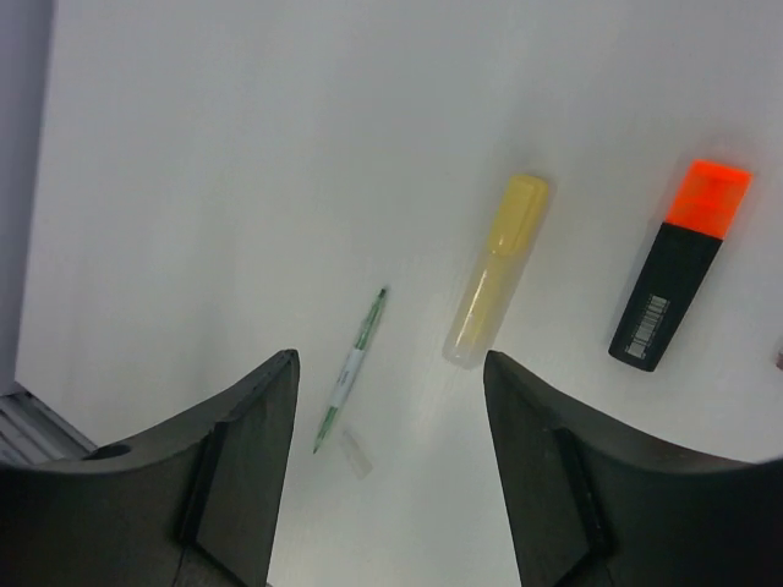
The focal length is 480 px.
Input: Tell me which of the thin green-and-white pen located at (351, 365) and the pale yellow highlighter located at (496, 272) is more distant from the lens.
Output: the thin green-and-white pen
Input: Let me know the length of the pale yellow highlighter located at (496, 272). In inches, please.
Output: 4.8 in
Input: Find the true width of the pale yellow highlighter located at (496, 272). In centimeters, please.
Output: 2.7 cm
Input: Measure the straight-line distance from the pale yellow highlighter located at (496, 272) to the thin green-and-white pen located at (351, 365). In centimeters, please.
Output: 12.2 cm
